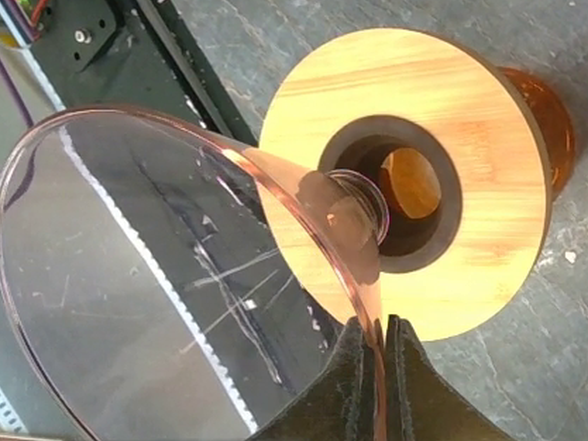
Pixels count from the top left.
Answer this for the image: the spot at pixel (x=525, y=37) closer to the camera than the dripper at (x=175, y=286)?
No.
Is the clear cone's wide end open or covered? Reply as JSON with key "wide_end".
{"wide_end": "open"}
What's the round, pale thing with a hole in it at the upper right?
a wooden disc or collar
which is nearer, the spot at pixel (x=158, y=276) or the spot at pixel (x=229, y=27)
The spot at pixel (x=158, y=276).
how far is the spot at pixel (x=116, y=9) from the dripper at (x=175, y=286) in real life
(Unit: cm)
34.7 cm.
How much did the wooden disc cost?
can't tell from a photo
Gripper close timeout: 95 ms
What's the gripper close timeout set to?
95 ms
